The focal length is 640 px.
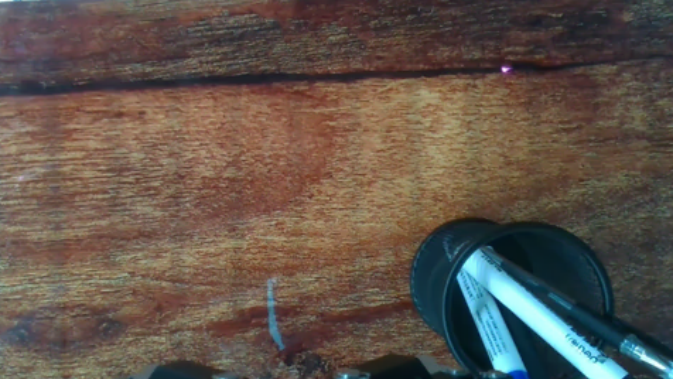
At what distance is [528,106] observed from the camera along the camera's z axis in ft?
1.432

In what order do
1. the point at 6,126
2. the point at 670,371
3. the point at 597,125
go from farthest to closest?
the point at 597,125 > the point at 6,126 > the point at 670,371

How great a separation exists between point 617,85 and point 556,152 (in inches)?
2.38

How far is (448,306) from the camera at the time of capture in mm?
334

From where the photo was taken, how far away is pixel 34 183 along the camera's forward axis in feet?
1.350

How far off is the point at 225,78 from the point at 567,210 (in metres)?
0.245

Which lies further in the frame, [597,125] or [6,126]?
[597,125]

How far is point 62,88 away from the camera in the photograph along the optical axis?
412mm

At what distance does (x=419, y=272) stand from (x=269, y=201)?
0.355 ft

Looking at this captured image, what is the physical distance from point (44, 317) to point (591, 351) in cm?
33.0

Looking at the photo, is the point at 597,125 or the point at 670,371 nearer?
the point at 670,371

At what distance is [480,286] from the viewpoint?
371mm

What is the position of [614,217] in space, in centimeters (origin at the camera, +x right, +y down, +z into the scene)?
(18.5, 1.8, 44.1)

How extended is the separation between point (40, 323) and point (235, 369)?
0.132m

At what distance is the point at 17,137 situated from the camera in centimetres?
41.0

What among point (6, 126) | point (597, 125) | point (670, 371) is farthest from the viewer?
point (597, 125)

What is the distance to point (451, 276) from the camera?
13.27 inches

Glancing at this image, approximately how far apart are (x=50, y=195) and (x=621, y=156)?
38.1 centimetres

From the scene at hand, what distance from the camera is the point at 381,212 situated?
429 millimetres

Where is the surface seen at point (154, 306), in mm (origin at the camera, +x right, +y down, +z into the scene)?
(-120, 77, 418)

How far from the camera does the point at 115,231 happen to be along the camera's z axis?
416mm

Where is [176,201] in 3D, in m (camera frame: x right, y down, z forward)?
(-0.107, 0.008, 0.419)

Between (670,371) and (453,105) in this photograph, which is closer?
(670,371)
